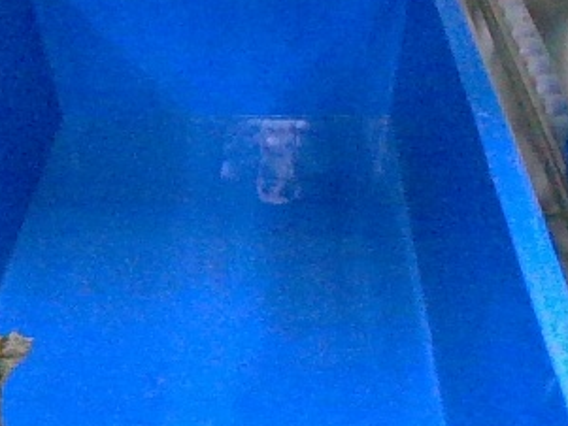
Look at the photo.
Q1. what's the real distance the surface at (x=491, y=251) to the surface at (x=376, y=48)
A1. They're about 0.329 metres apart.

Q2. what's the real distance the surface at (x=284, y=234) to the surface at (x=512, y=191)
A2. They're about 0.242 metres apart.

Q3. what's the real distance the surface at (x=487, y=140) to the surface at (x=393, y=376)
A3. They're about 0.164 metres apart.

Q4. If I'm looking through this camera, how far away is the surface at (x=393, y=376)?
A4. That's 0.493 metres.

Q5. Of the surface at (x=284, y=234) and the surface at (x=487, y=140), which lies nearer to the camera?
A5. the surface at (x=487, y=140)

